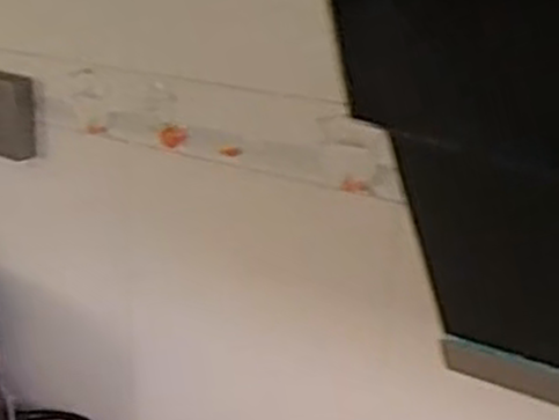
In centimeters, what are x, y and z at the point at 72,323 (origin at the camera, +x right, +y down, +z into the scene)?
(-23.5, 12.8, 101.9)

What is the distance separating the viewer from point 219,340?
0.950 meters

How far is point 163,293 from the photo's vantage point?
95.9 cm

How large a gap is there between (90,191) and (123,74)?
132 millimetres

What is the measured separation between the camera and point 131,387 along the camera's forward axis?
39.33 inches

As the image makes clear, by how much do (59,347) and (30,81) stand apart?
30.1cm

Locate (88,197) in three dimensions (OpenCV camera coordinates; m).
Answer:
(-0.204, -0.014, 0.971)

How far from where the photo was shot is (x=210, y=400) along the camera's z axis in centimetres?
97.5

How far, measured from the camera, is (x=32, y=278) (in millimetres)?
1031

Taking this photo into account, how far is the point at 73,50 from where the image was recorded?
3.079ft

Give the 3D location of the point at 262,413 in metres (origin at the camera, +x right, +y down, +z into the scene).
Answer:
(-0.018, 0.214, 0.953)

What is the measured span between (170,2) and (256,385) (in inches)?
15.29

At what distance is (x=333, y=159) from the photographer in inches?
30.79

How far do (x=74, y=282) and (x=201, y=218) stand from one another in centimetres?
19.2

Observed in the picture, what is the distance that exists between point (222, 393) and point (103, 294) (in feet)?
0.558

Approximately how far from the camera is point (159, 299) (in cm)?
96.5

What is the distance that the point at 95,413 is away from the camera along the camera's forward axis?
102.8 cm
